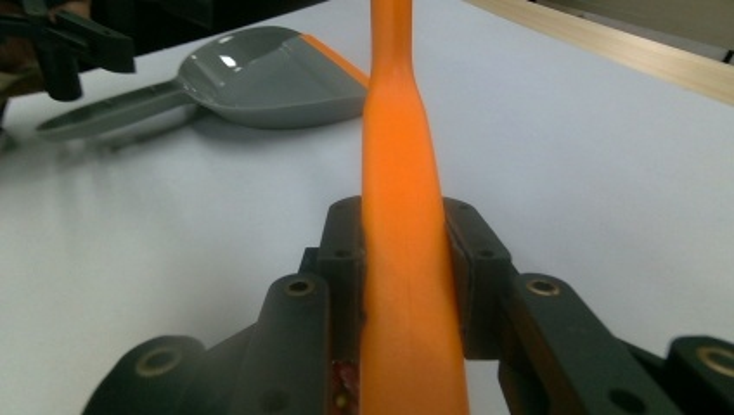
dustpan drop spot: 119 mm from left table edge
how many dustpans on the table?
There is one dustpan.

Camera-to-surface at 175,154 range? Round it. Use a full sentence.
The camera sees the surface at 175,154 at a depth of 0.29 metres.

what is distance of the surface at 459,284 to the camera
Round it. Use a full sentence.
Along the camera's viewing axis, the surface at 459,284 is 0.08 metres out.

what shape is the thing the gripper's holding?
long and straight, narrower at the far end

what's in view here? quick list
An orange handle, black gripper fingers, a grey dustpan with an orange edge, a white tabletop, a wooden edge and some black hardware at the top left.

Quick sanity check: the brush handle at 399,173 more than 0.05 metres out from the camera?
yes

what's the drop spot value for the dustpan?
The dustpan drop spot is 119 mm from the left table edge.

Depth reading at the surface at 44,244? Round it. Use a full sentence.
Relative to the camera, the surface at 44,244 sits at a depth of 0.24 metres.

